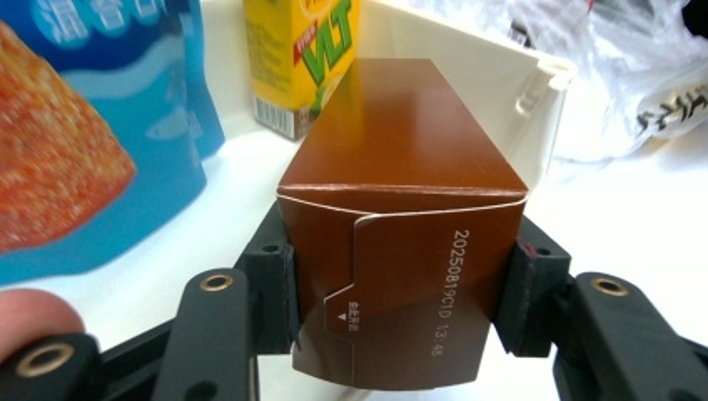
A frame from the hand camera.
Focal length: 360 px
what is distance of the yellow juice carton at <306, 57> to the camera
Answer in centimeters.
21.8
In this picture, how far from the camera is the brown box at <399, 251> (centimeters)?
7.6
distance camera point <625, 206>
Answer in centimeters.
23.4
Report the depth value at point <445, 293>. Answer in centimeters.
8.1
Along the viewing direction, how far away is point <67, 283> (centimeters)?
15.6
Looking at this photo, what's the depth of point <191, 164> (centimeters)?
18.6
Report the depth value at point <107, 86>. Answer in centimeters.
13.2
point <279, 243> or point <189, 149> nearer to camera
point <279, 243>
